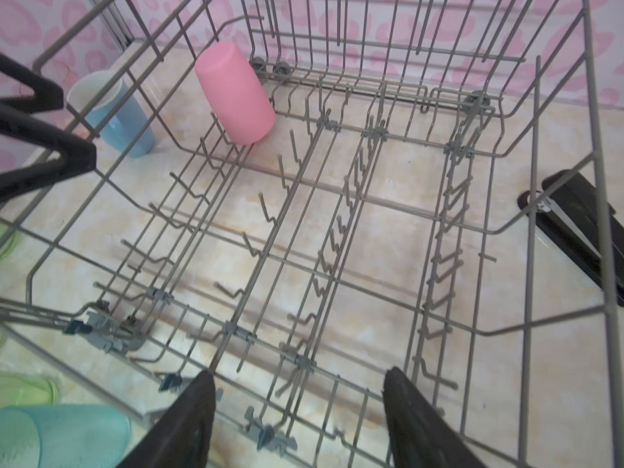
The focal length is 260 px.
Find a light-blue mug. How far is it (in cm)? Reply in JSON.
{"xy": [128, 121], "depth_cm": 39.6}
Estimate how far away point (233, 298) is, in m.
0.336
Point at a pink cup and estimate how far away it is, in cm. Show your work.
Pixel: (229, 82)
Endpoints: (211, 106), (258, 79)
Apparent span = sqrt((258 - 211)**2 + (106 - 79)**2) = 54 px
Real span ~ 7.0 cm
Depth = focal length * real span / apparent span = 260 * 7.0 / 54 = 33.7 cm
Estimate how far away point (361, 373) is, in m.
0.287
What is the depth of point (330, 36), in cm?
48.1
